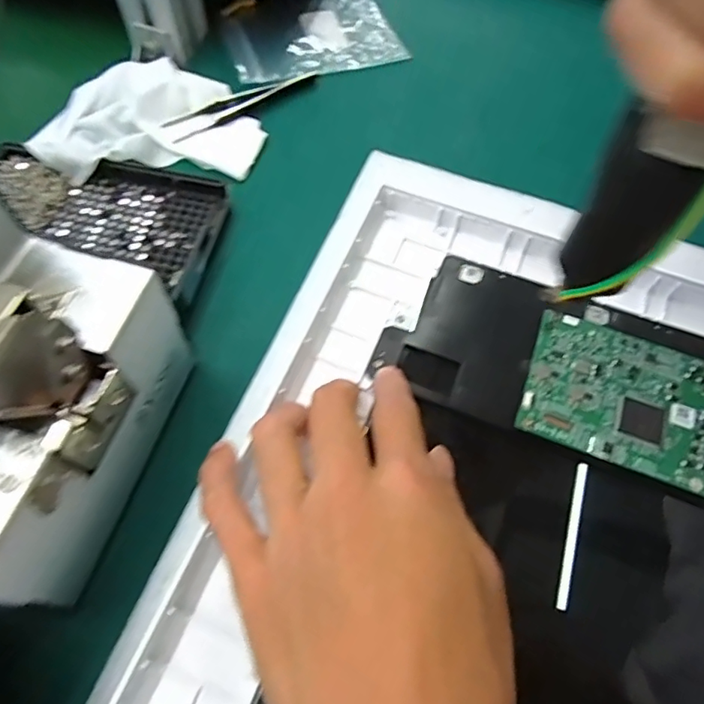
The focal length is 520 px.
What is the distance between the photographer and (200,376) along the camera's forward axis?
0.279 meters

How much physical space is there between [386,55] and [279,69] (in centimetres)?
8.3

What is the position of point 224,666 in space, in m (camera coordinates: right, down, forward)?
(-0.049, 0.121, 0.201)

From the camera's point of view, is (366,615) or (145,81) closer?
(366,615)

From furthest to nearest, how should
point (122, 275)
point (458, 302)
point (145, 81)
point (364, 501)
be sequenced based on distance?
point (145, 81) > point (458, 302) > point (122, 275) > point (364, 501)

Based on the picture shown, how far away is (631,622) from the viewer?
42.4cm

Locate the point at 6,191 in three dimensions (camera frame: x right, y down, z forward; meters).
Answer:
(-0.194, -0.090, 0.294)

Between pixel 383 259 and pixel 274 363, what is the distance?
86 mm

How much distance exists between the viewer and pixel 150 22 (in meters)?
0.355

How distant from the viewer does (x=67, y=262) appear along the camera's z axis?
0.663 feet

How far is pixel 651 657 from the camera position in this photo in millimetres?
368

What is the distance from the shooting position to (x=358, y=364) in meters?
0.260

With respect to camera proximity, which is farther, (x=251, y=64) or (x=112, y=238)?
(x=251, y=64)

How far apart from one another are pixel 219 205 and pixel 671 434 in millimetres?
267

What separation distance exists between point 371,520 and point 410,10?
16.86 inches

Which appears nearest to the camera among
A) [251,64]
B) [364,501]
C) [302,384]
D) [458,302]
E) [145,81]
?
[364,501]

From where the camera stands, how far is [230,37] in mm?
392

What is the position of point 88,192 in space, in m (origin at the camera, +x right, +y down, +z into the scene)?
(-0.154, -0.093, 0.305)

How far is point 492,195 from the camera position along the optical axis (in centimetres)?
32.6

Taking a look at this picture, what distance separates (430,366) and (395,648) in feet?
0.475

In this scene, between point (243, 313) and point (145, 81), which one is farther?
point (145, 81)

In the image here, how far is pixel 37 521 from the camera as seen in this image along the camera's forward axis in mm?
172

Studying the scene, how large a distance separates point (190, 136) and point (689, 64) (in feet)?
1.011
